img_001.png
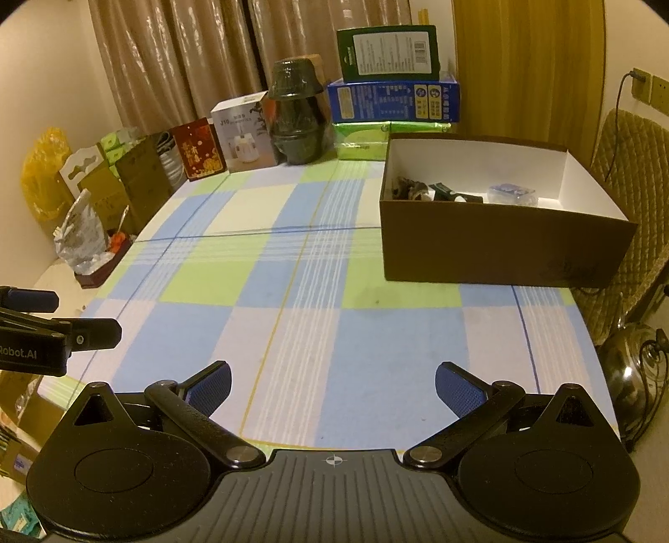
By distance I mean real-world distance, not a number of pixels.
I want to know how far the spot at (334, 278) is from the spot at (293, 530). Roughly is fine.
0.38 m
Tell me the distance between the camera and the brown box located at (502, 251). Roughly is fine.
0.32 m
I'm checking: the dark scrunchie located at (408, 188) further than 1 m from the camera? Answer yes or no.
no
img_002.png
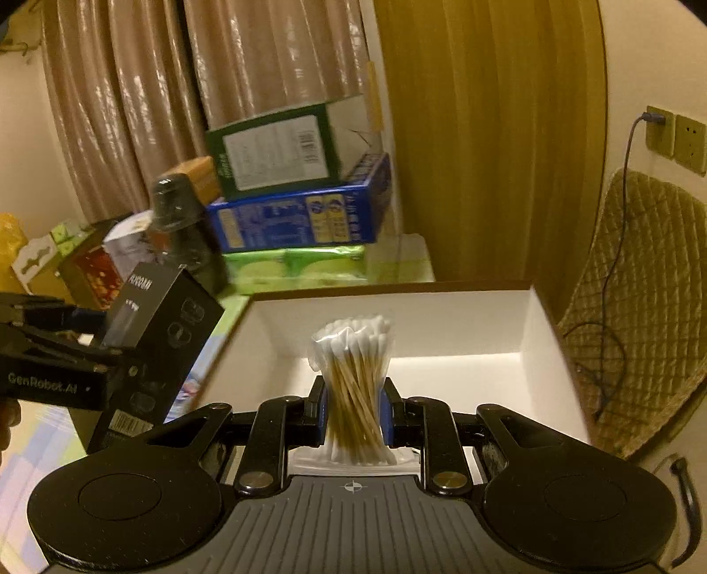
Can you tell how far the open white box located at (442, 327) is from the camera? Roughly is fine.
0.38 m
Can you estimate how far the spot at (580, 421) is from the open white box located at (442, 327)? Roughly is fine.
0.20 m
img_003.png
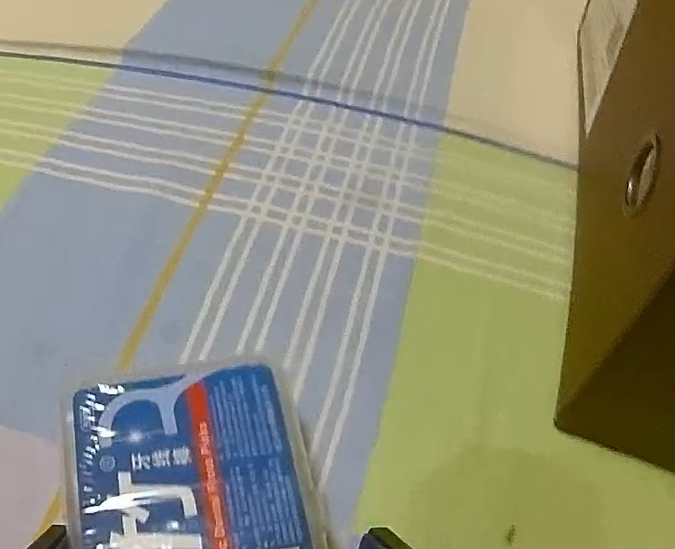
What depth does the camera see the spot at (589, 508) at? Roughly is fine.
0.17 m
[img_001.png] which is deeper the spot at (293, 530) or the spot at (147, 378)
the spot at (147, 378)
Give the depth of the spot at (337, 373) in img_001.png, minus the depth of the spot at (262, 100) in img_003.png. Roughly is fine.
0.05 m
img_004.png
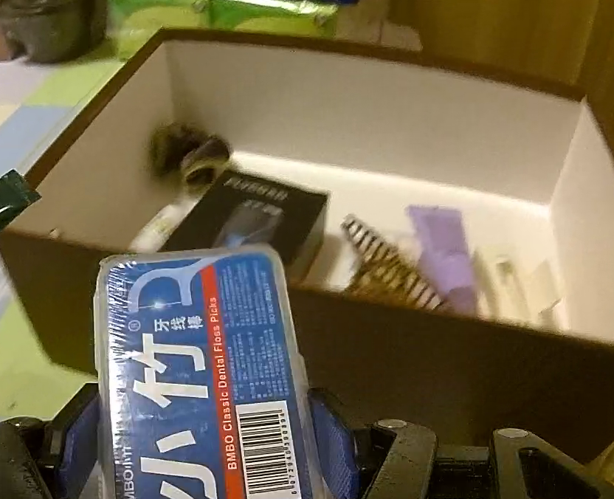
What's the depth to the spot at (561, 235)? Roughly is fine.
0.40 m
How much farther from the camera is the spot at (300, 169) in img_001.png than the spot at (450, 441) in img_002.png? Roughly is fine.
0.61 m
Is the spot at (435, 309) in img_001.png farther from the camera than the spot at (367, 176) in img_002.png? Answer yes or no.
no
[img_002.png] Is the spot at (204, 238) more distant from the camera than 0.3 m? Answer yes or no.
yes
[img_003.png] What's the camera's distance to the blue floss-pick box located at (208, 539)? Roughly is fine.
0.11 m
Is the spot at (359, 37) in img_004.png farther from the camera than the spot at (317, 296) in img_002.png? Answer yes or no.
yes
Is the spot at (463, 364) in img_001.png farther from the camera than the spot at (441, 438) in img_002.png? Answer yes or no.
yes
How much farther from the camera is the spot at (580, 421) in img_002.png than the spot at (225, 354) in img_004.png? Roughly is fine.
0.07 m
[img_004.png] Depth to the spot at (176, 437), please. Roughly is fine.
0.11 m
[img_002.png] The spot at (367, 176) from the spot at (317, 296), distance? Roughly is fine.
0.20 m
